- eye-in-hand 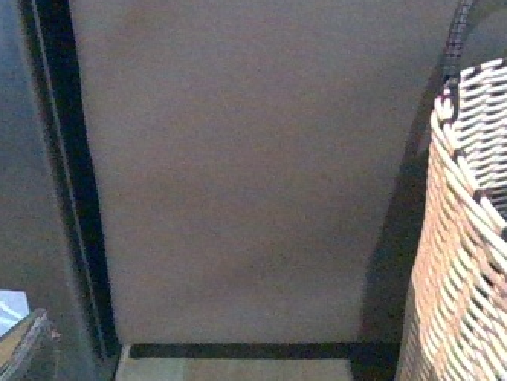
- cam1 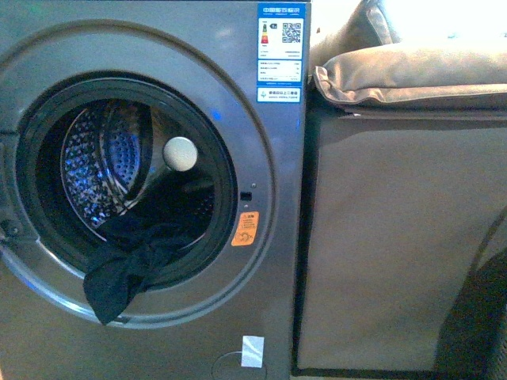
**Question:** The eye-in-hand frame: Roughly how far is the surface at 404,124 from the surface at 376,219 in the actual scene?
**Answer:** 103 millimeters.

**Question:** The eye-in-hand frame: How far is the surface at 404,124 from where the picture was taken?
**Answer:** 513 millimeters.

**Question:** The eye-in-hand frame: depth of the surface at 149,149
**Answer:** 532 millimeters.

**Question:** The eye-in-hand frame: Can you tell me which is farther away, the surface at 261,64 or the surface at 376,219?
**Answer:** The surface at 376,219.

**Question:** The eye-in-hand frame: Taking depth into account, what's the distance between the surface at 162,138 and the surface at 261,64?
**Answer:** 108 millimeters.

